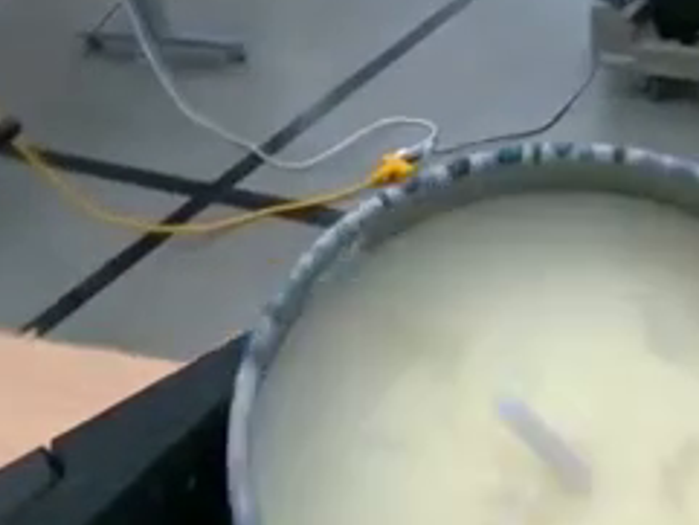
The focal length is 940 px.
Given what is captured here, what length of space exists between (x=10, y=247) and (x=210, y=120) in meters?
0.654

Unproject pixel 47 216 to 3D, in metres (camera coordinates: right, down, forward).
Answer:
(-0.743, -0.120, 2.431)

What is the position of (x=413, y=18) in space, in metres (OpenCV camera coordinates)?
(0.212, -0.793, 3.002)

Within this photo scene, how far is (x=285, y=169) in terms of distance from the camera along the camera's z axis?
237.5 cm

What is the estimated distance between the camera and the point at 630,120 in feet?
7.285

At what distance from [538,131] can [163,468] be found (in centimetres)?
228.1

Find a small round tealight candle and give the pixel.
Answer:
(584,439)

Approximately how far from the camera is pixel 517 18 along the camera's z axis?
9.344 feet

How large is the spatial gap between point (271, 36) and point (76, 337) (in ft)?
4.852

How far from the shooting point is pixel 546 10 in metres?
2.869

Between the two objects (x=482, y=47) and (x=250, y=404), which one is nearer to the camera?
(x=250, y=404)

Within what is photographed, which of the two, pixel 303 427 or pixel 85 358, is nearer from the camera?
pixel 303 427

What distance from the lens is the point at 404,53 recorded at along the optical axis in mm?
2806

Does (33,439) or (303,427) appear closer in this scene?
(303,427)

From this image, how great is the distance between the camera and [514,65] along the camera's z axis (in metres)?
2.608

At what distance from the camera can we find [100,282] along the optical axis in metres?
2.132

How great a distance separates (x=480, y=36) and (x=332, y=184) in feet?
2.792

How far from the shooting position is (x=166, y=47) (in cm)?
305.0
